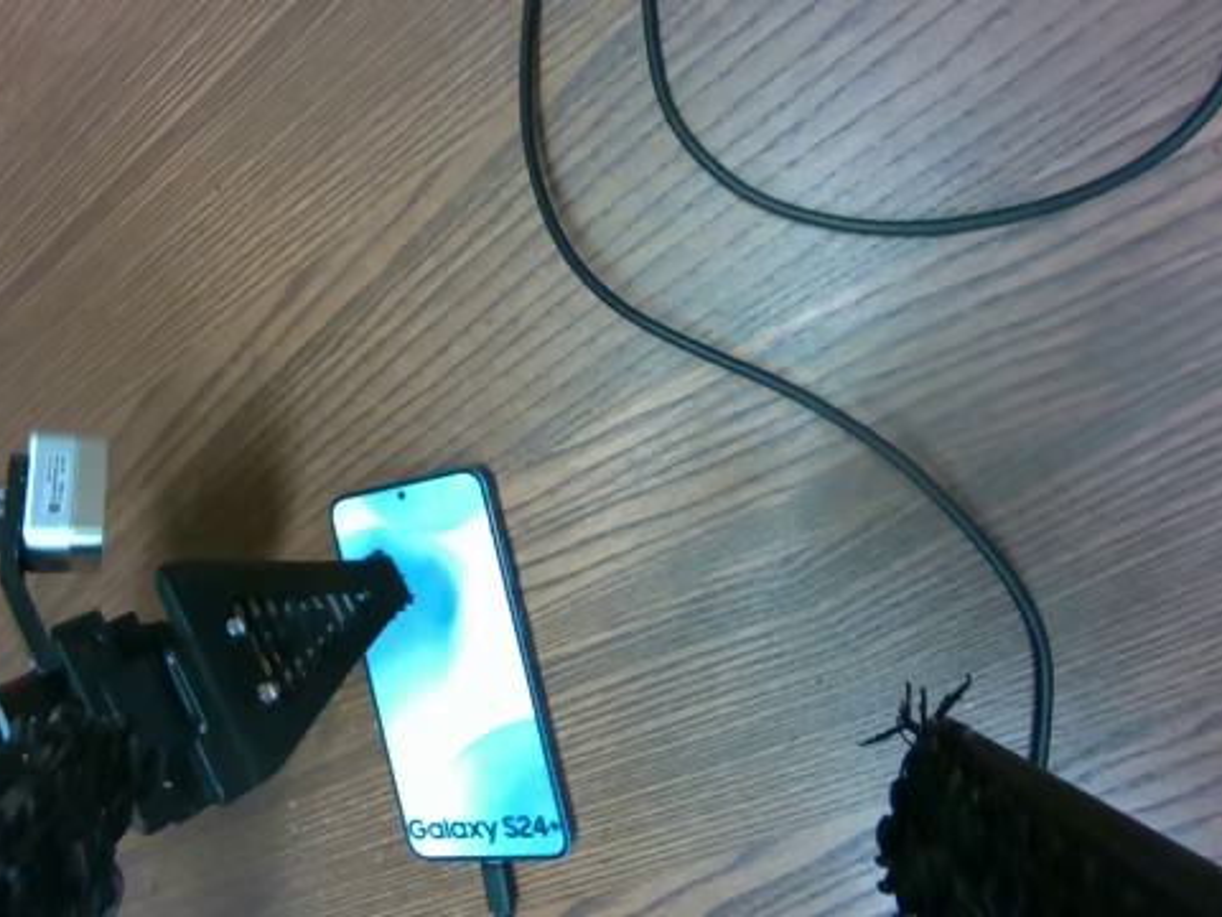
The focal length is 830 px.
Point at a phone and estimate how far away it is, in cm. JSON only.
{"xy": [459, 701], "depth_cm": 33.9}
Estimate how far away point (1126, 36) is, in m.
0.242
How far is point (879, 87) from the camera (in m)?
0.267
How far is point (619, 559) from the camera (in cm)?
31.5
